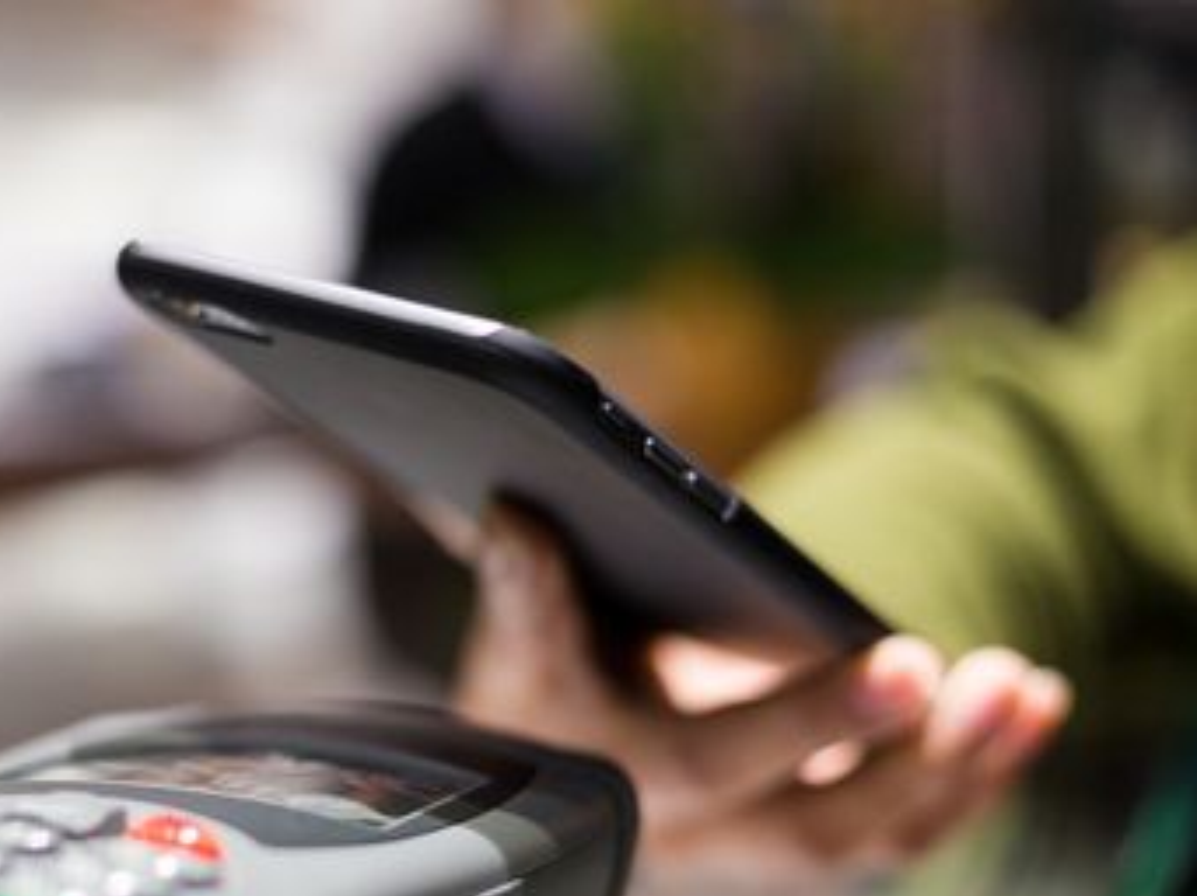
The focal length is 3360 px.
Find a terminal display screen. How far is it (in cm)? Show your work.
Location: (281, 782)
Opposite edges: (29, 775), (477, 785)
Apparent size = sqrt((477 - 29)^2 + (785 - 775)^2) = 448 px
Actual size: about 6.0 cm
Distance from the camera = focal length * actual size / apparent size = 3360 * 6.0 / 448 = 45.0 cm
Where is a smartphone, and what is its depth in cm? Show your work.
Location: (512, 453)
Opposite edges: (134, 243), (869, 642)
Apparent size = sqrt((869 - 134)^2 + (642 - 243)^2) = 836 px
Actual size: about 11.8 cm
Distance from the camera = focal length * actual size / apparent size = 3360 * 11.8 / 836 = 47.4 cm
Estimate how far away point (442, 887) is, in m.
0.42
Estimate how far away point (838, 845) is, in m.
0.61
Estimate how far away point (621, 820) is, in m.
0.47
